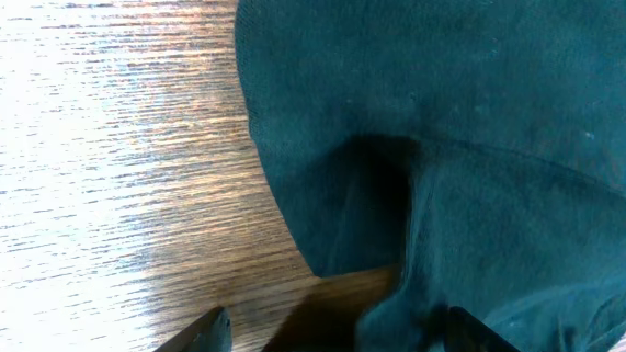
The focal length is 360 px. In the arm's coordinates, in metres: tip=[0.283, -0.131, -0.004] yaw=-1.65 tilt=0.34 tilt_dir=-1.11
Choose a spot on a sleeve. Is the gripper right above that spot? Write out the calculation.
Sleeve: at (367, 333)
Spot straight below the gripper: (326, 301)
Error right in the image ≈ 0.013 m
Error up in the image ≈ -0.012 m
Image right, in the arm's axes = (cos(yaw), sin(yaw)) = (cos(-1.65), sin(-1.65)) = (-0.079, -0.997)
Image up, in the arm's axes = (-sin(yaw), cos(yaw)) = (0.997, -0.079)
Move = error right × image right + error up × image up = 0.013 × (-0.079, -0.997) + (-0.012) × (0.997, -0.079) = (-0.013, -0.012) m
New position = tip + move = (0.283, -0.131) + (-0.013, -0.012) = (0.270, -0.143) m
Distance to move = √((-0.013)² + (-0.012)²) = 0.018 m
Lined up (within 0.02 m)? 0.018 < 0.02, so yes
